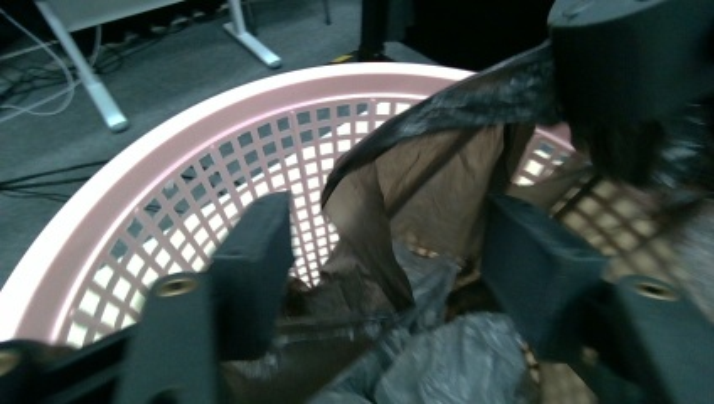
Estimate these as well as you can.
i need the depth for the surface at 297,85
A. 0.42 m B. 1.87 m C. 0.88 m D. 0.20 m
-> D
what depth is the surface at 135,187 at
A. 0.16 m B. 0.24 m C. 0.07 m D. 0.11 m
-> A
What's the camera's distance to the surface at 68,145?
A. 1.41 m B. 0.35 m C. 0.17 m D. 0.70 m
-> A
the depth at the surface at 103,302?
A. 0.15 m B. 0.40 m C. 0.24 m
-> A
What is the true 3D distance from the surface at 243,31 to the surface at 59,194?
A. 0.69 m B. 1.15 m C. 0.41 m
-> B
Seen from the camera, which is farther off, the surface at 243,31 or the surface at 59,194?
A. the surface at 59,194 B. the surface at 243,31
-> B
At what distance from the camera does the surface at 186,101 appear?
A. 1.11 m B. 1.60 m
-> B
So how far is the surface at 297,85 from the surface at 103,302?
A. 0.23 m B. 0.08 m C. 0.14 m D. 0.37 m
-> C
